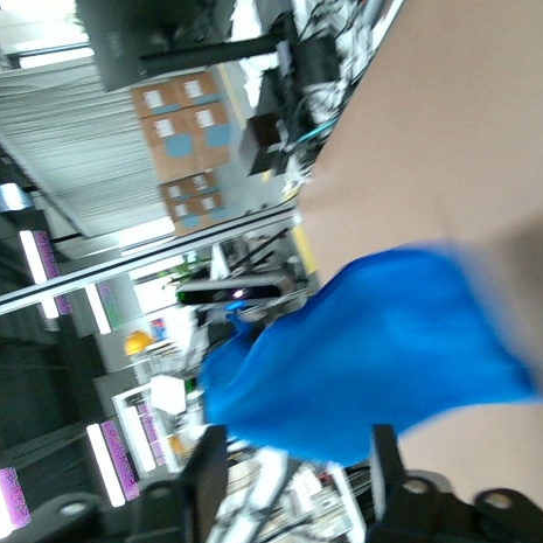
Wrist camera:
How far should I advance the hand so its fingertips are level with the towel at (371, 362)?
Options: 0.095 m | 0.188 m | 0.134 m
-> 0.134 m
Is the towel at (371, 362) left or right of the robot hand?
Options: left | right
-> right
